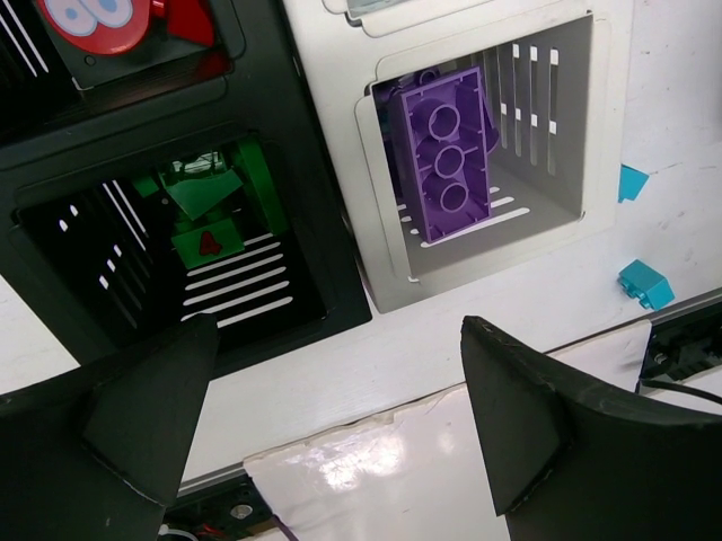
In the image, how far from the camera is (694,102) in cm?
31.4

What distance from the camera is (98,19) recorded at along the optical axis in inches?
6.53

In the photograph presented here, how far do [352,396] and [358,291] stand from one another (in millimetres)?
242

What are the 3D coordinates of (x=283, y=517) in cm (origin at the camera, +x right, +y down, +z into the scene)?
(-7.1, 25.2, 45.6)

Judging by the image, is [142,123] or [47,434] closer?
[47,434]

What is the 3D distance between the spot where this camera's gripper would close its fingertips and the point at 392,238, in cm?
3.7

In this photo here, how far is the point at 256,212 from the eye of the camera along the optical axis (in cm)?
23.3

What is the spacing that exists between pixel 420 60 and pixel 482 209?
3.13 inches

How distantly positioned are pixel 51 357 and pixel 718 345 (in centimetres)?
61.5

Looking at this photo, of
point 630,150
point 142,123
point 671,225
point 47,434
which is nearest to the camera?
point 47,434

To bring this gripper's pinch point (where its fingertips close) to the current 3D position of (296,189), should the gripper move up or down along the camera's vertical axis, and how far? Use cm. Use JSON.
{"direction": "up", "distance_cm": 4.4}

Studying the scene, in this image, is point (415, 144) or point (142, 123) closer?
point (142, 123)

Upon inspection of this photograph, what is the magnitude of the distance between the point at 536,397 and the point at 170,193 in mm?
186

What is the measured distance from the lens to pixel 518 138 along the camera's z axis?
0.201 meters

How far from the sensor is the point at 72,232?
0.155 metres

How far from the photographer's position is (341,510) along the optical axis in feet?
1.550

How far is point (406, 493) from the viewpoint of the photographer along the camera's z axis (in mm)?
484

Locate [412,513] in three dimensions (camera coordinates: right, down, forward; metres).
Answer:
(0.070, 0.278, 0.512)

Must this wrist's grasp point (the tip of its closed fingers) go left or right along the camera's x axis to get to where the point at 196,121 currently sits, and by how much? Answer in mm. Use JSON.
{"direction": "left", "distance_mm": 39}

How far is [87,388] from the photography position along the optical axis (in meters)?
0.083

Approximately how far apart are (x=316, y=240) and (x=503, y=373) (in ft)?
0.253

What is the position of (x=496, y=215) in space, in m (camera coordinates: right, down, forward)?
(0.063, -0.026, 0.193)

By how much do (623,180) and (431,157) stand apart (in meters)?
0.198

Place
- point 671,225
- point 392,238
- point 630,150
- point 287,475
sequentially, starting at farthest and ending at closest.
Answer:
1. point 287,475
2. point 671,225
3. point 630,150
4. point 392,238

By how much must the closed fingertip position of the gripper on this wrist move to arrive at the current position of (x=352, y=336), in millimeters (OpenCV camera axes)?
(5, 32, 205)

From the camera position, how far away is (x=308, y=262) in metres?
0.158

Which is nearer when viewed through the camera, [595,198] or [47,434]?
[47,434]
